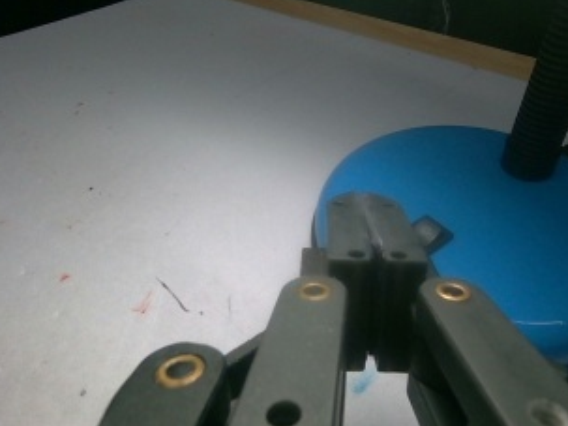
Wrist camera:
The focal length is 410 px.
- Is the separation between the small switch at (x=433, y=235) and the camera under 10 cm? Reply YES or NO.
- NO
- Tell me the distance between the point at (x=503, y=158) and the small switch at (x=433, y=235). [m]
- I'd say 0.065 m.
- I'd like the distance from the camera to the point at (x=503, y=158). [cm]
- Estimated at 18.5 cm.
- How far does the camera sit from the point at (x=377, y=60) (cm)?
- I'd estimate 34.1 cm.
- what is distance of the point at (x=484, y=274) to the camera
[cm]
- Depth: 14.2 cm.
